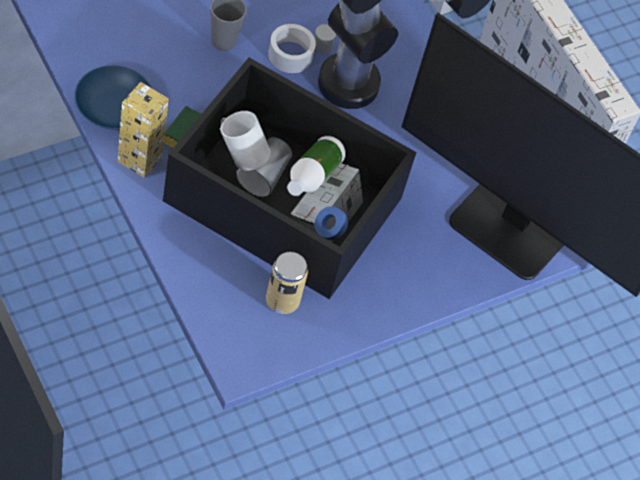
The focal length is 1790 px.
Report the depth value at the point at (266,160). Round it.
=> 3.6 metres
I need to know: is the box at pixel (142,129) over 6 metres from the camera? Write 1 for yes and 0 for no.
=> 0
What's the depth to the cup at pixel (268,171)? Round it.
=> 3.6 metres
